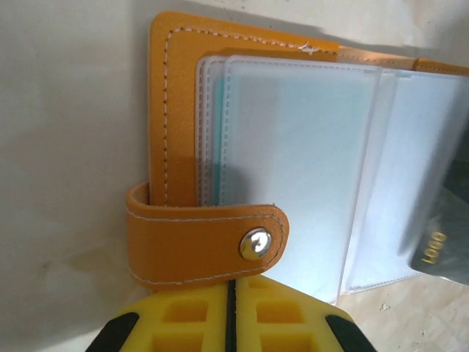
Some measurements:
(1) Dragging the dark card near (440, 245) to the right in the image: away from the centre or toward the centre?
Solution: Away from the centre
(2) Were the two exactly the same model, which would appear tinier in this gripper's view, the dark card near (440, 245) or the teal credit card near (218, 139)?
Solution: The dark card
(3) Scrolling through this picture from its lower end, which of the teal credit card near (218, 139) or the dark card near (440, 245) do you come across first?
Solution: The dark card
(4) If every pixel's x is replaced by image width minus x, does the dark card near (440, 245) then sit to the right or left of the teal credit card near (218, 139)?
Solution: Left
